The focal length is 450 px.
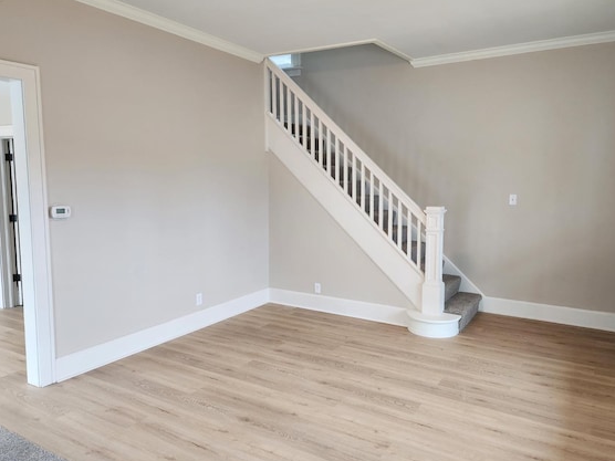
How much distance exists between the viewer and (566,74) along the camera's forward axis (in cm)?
441

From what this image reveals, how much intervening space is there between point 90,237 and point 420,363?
2.81 meters

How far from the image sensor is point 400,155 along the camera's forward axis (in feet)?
17.7

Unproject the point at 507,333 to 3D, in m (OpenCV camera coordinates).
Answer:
(1.94, 1.00, 4.35)

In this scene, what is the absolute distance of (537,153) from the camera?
4629 mm

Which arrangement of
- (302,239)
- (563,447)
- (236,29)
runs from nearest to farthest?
1. (563,447)
2. (236,29)
3. (302,239)

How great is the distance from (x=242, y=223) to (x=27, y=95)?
2449 mm

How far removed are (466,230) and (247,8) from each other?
127 inches

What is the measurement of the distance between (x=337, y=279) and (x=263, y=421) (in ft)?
7.71

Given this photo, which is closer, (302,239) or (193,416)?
(193,416)

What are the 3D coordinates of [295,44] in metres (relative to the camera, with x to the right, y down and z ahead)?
(-0.12, -1.87, 4.55)

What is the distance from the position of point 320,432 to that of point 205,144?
9.64 feet

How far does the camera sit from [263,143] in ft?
17.4

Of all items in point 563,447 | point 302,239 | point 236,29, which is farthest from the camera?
point 302,239

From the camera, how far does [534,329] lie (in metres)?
4.44

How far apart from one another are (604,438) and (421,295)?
2.03 meters

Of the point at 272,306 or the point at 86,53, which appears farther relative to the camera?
the point at 272,306

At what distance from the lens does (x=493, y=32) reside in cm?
412

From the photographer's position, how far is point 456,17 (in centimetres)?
371

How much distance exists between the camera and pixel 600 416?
282 cm

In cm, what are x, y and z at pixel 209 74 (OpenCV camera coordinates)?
(-96, -154, 449)

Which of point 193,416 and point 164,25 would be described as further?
point 164,25

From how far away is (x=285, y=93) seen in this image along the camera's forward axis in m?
5.58
